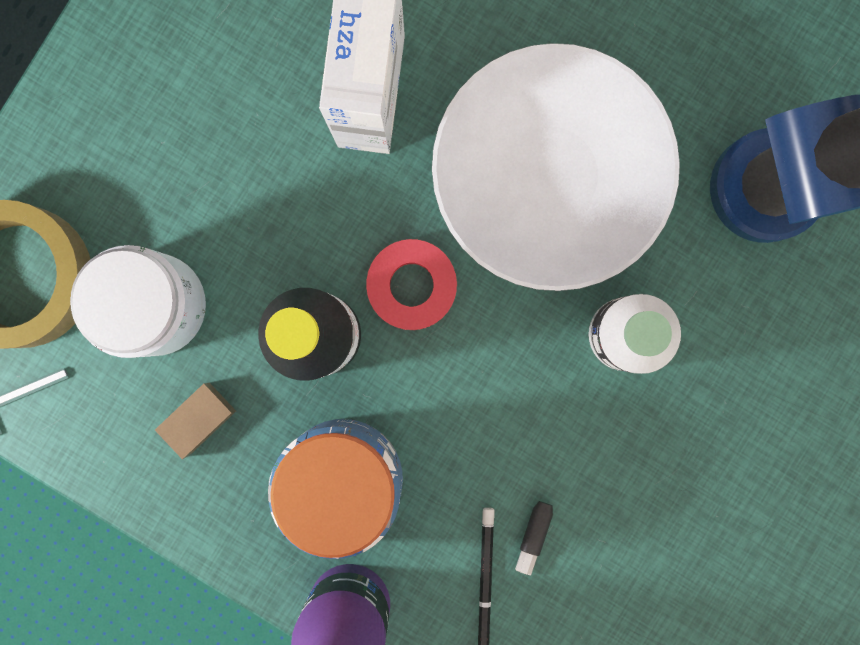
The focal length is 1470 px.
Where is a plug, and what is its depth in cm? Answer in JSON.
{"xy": [534, 537], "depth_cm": 106.8}
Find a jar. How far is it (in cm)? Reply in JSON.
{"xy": [336, 489], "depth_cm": 96.0}
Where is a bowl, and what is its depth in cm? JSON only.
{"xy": [555, 167], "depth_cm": 108.1}
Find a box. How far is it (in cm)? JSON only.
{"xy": [362, 72], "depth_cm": 90.0}
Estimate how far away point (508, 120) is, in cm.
107.8
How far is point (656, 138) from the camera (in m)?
1.048
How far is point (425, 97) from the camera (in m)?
1.086
